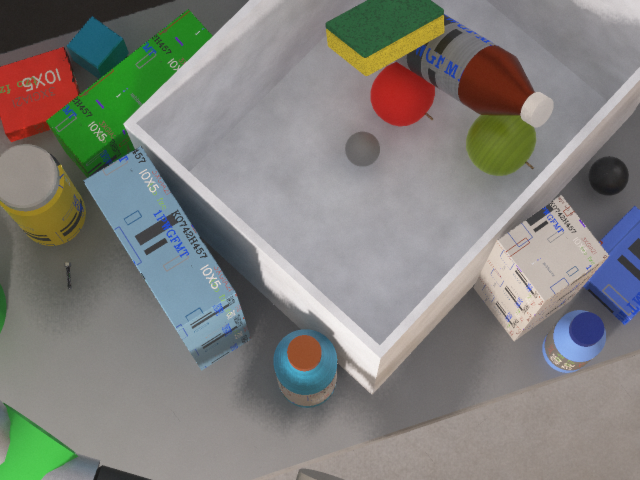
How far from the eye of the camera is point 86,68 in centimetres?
136.7

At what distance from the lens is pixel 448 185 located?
4.391 feet

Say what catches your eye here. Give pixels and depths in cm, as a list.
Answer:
- block [97,48]: 133.7 cm
- bottle [478,74]: 120.5 cm

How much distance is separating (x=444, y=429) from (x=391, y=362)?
0.958 meters

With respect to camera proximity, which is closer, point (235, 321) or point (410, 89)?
point (235, 321)

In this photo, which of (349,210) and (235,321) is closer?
(235,321)

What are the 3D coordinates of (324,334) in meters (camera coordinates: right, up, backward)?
(0.004, -0.087, -1.209)

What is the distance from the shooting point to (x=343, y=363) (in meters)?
1.266

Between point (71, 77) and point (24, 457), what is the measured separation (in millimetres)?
436

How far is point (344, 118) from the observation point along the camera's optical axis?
1.357 meters

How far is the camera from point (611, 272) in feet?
4.227

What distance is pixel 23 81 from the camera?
1.345m

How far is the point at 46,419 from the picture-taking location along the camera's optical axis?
1.284m

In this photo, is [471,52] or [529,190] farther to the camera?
[471,52]

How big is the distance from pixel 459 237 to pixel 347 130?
0.161m

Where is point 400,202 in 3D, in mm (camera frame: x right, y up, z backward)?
(82, 38, -1334)

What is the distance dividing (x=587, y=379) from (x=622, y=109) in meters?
0.998

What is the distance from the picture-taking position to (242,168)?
1.344 meters
